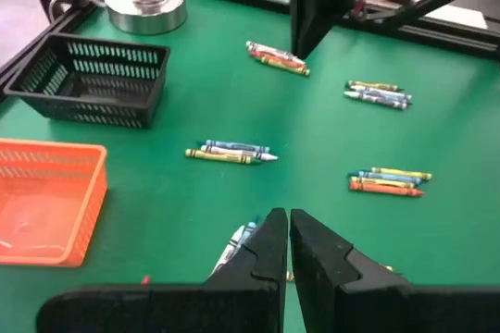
Prompt: Should a hand pushing the yellow crayon at (412,174) toward the gripper rest on its left side, camera's view?
Response: no

Prompt: To move the orange tray at (35,181) off the picture by the shortest route, should it be slid left or right?
Response: left

